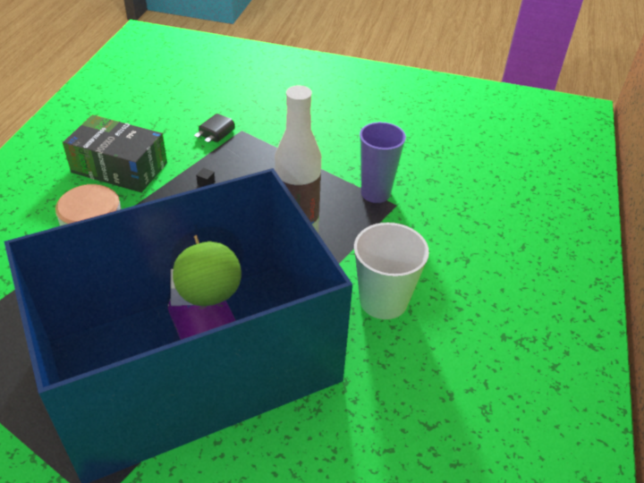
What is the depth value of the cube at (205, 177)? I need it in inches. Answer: 40.0
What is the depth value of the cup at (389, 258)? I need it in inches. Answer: 34.4
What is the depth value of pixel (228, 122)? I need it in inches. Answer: 43.9
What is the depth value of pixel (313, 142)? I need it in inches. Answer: 33.2
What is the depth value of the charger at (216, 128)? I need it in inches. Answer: 43.3
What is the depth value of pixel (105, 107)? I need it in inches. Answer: 46.1
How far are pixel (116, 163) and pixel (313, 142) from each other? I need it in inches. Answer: 12.7
